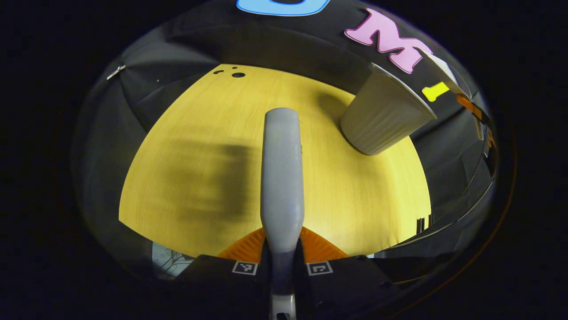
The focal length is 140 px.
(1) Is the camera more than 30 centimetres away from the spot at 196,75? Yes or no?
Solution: yes
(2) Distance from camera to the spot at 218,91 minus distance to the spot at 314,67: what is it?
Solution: -8.8 centimetres
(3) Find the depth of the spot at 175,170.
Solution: 22.0 centimetres
